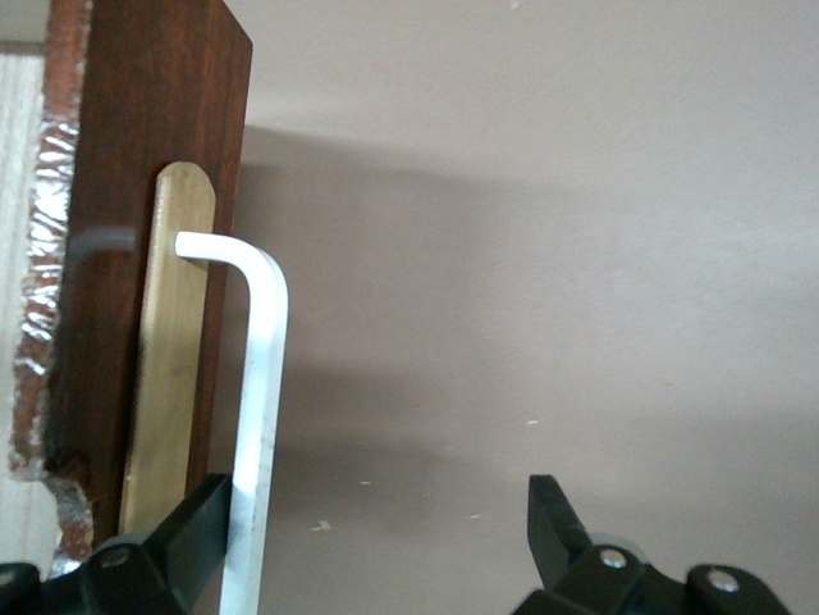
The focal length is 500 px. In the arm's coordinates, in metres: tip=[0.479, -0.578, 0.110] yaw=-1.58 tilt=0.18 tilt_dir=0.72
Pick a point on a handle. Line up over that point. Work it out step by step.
Handle: at (262, 386)
Going straight down, the gripper lands at: (422, 432)
Error right in the image ~ -0.028 m
Error up in the image ~ 0.041 m
Image right, in the arm's axes = (cos(yaw), sin(yaw)) = (cos(-1.58), sin(-1.58)) = (-0.009, -1.000)
Image up, in the arm's axes = (-sin(yaw), cos(yaw)) = (1.000, -0.009)
Move = error right * image right + error up * image up = -0.028 * (-0.009, -1.000) + 0.041 * (1.000, -0.009) = (0.041, 0.028) m
Goal = tip + move = (0.479, -0.578) + (0.041, 0.028) = (0.520, -0.550) m
Length of the move = sqrt(0.041**2 + 0.028**2) = 0.050 m
Lined up before the move (within 0.02 m)? 0.050 >= 0.02, so no
